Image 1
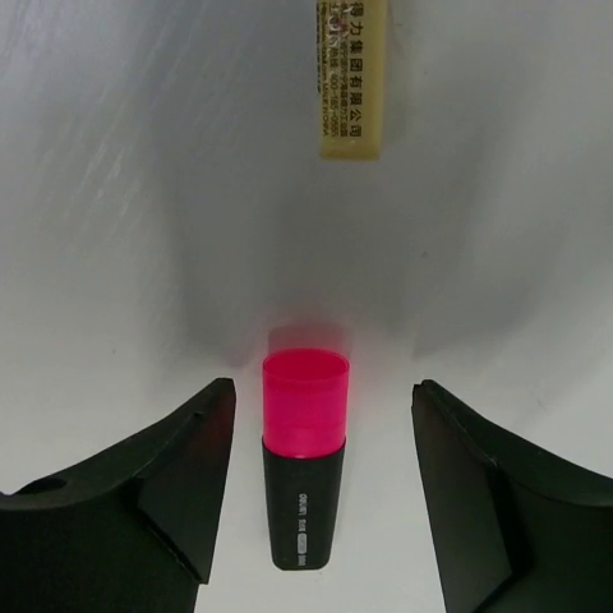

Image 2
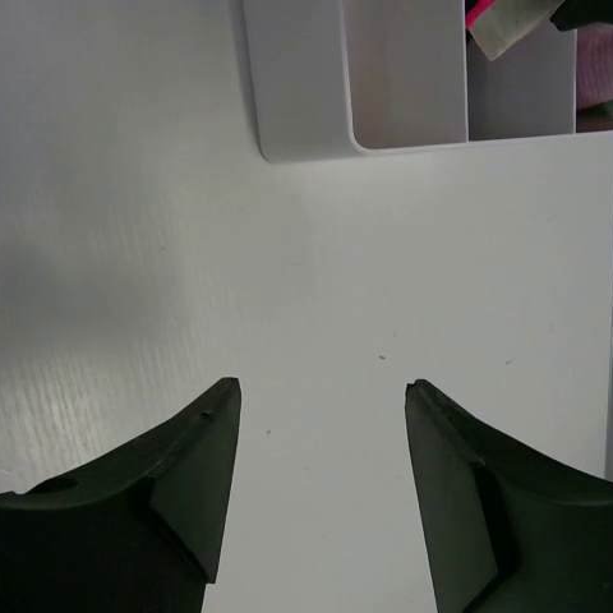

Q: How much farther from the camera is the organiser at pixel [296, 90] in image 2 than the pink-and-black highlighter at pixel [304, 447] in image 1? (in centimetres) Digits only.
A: 6.2
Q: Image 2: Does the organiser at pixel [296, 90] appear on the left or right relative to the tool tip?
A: left
